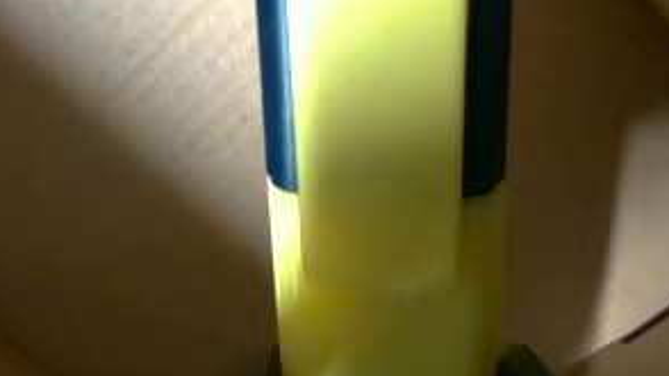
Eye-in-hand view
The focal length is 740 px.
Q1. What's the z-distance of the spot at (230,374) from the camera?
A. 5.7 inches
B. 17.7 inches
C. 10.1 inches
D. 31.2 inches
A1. A. 5.7 inches

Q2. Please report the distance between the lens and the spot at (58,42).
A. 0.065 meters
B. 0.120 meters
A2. B. 0.120 meters

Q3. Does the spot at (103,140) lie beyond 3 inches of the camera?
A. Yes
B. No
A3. A. Yes

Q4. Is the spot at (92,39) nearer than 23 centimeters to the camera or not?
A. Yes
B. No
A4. A. Yes

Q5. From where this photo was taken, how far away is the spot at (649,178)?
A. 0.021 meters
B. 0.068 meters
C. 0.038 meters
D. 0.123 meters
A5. D. 0.123 meters

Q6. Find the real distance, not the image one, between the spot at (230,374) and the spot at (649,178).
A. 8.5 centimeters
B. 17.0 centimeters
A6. A. 8.5 centimeters

